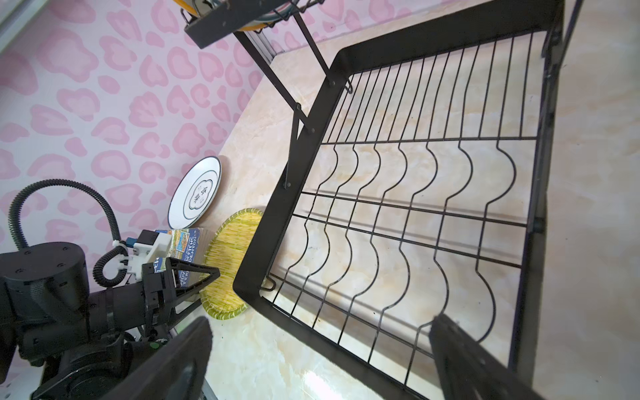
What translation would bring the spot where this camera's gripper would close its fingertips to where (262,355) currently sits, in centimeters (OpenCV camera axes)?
(-7.6, 15.0, 21.5)

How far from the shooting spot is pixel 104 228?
55.7 cm

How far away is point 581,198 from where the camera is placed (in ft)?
0.665

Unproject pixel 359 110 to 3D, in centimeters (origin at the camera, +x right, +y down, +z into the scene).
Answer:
(7.3, -15.2, 40.1)

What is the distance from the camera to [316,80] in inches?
20.95

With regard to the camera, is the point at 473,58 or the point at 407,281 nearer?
the point at 407,281

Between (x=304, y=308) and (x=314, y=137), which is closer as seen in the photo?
(x=304, y=308)

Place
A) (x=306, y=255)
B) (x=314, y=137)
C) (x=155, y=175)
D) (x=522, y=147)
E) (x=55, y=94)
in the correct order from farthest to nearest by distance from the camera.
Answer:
(x=155, y=175) → (x=55, y=94) → (x=314, y=137) → (x=306, y=255) → (x=522, y=147)

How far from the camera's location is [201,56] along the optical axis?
638 mm

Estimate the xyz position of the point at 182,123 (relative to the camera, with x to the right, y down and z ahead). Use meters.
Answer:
(-0.386, -0.207, 0.636)

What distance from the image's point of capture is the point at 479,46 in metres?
0.326

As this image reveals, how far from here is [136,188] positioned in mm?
589

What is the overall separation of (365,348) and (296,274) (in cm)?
13.1

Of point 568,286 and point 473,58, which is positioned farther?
point 473,58

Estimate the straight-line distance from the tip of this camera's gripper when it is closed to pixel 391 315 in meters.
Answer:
0.184

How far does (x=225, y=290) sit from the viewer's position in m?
0.387

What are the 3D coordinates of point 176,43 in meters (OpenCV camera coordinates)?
(-0.372, -0.388, 0.590)

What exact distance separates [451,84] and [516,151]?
132mm

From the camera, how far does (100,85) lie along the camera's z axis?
504 millimetres

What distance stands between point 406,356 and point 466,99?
30.5 centimetres

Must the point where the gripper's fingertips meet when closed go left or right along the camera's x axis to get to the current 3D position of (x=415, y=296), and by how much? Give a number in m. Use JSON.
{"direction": "right", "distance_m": 0.105}

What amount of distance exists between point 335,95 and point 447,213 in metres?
0.266

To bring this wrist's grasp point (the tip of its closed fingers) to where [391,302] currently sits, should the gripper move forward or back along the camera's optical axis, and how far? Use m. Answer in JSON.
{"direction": "forward", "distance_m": 0.155}

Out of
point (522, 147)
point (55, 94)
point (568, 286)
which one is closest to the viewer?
point (568, 286)

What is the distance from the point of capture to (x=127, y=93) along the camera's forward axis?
54.1 centimetres

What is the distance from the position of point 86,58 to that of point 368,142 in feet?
2.047

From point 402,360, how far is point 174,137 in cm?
70.9
